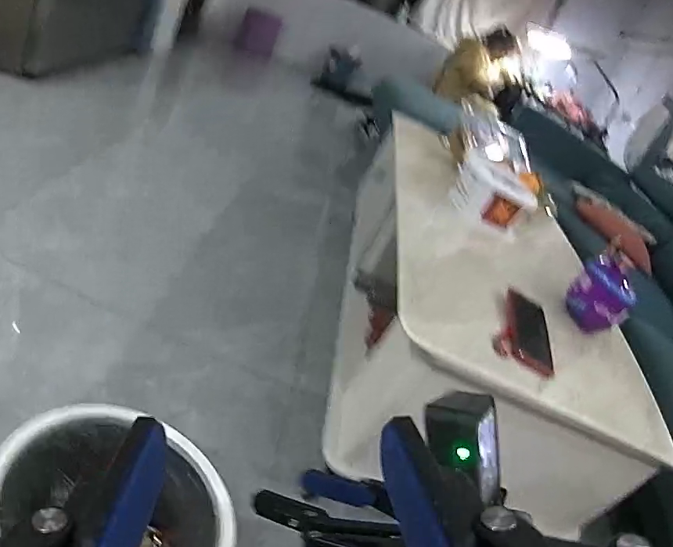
Pixel (x=438, y=478): less than 0.2 m from camera? -> Yes
What's the distance from my viewpoint to pixel (x=287, y=178)? Reply in plain English. -> Close to 1.84 m.
depth from camera for pixel (x=576, y=249)
Reply in plain English. -> The camera is 1.57 m from pixel (x=576, y=249).
Distance of pixel (x=419, y=50) from camera < 6 m? -> Yes
Which is nearest the camera out of pixel (x=263, y=456) and pixel (x=376, y=106)? Reply in plain English. -> Pixel (x=263, y=456), it seems.
Camera-to-pixel (x=610, y=95) range? Reply in plain English. -> I'd estimate 3.23 m.
How far is pixel (x=419, y=50) located from pixel (x=576, y=249)? Reply in plain English. -> Looks like 2.75 m.
Pixel (x=263, y=456) from pixel (x=610, y=95), distance? Reply in plain English. -> It comes to 3.80 m.
